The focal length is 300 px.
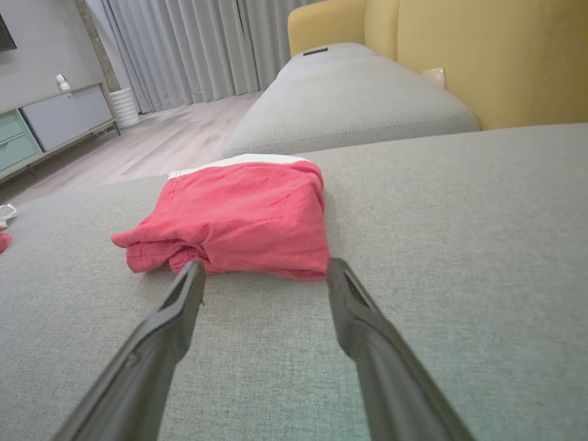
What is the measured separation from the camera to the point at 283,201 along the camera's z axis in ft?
0.718

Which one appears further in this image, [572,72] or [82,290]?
[572,72]

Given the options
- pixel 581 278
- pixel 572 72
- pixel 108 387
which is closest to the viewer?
pixel 108 387

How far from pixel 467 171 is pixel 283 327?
243mm

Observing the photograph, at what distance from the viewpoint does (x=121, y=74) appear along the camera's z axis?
11.509 feet

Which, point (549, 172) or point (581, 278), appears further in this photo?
point (549, 172)

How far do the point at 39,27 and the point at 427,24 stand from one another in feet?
10.798

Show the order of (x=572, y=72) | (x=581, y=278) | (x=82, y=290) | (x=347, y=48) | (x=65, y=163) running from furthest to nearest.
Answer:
1. (x=65, y=163)
2. (x=347, y=48)
3. (x=572, y=72)
4. (x=82, y=290)
5. (x=581, y=278)

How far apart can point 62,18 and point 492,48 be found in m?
3.804

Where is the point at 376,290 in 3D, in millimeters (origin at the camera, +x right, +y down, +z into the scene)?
(53, 45, 198)

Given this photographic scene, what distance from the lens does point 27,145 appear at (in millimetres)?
1958

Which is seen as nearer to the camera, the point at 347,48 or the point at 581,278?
the point at 581,278

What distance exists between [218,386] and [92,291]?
0.153 meters

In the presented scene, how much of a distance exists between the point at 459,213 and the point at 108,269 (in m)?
0.304

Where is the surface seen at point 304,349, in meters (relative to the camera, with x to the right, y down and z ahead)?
(0.006, 0.075, 0.171)

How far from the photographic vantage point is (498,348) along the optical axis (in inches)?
6.25

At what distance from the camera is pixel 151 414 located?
58mm

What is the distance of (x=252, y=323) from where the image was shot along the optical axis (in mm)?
190

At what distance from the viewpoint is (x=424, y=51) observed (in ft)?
3.538

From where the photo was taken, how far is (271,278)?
0.217 m

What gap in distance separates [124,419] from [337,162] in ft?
1.182

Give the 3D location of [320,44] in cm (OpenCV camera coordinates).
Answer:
(21.1, -148.1, 268.4)

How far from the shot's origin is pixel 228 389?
159mm
